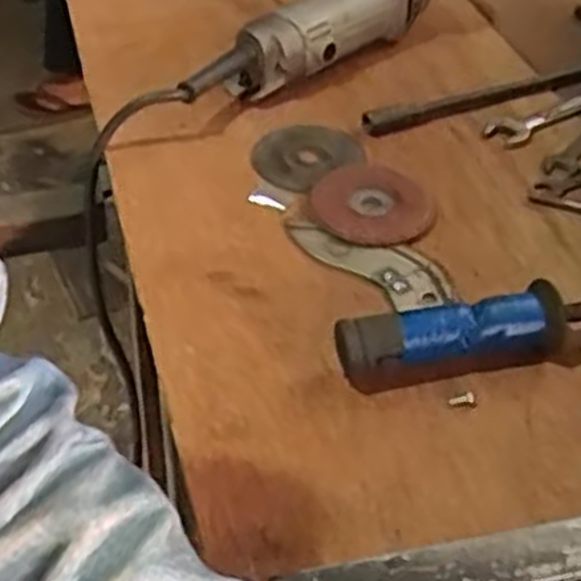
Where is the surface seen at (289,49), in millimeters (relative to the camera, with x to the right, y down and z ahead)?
(-1, -197, 741)

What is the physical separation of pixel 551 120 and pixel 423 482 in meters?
0.381

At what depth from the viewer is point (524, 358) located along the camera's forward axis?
0.542 meters

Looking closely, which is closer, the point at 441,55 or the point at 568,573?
the point at 568,573

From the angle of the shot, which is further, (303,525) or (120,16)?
(120,16)

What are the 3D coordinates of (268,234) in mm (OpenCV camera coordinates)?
(-15, -40, 639)

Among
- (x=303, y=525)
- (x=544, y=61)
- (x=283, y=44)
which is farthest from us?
(x=544, y=61)

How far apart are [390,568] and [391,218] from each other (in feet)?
0.942

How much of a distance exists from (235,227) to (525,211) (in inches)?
8.32

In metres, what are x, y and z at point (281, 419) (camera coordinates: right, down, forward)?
(-0.005, 0.073, 0.513)

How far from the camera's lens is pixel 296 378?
1.773 feet

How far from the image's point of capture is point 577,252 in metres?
0.620

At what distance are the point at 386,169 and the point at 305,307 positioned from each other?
0.516 feet

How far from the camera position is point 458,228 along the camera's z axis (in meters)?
0.643

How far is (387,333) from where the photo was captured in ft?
1.691

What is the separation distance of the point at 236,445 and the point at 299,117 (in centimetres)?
33.9

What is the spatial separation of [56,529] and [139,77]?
548 millimetres

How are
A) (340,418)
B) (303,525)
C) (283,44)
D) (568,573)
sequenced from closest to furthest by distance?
(568,573) → (303,525) → (340,418) → (283,44)

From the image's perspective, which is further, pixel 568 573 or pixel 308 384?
pixel 308 384

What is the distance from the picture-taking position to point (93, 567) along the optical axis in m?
0.298

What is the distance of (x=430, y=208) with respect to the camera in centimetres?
65.2

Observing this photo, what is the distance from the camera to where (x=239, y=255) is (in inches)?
24.44

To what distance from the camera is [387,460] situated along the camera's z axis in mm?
492
